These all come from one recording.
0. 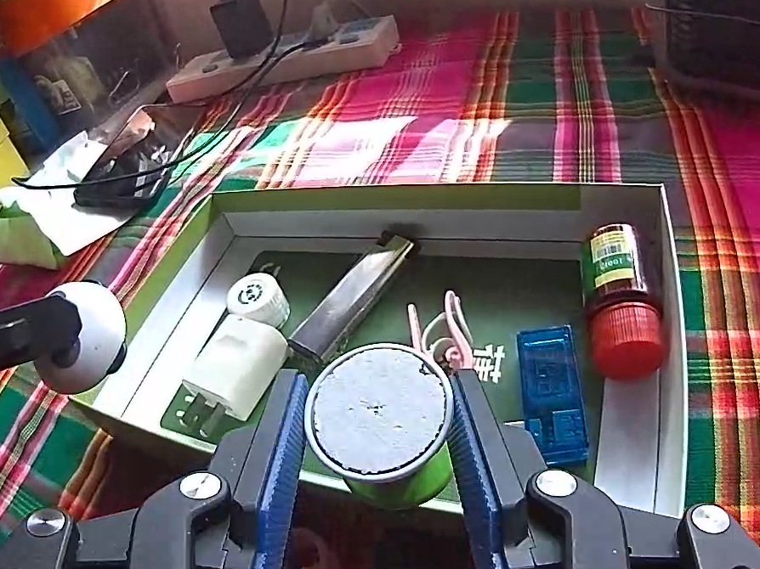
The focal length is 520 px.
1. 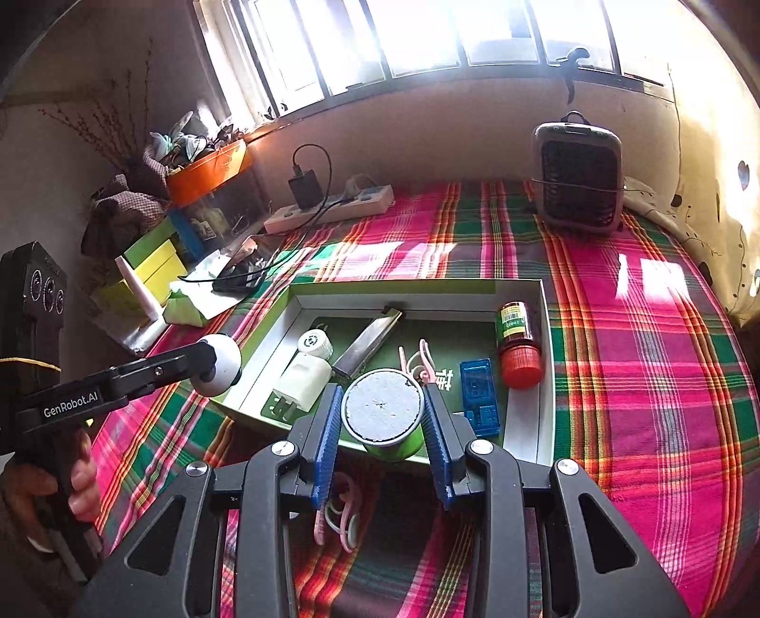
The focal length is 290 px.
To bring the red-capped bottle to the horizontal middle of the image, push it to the left.
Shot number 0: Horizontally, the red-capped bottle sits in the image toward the right.
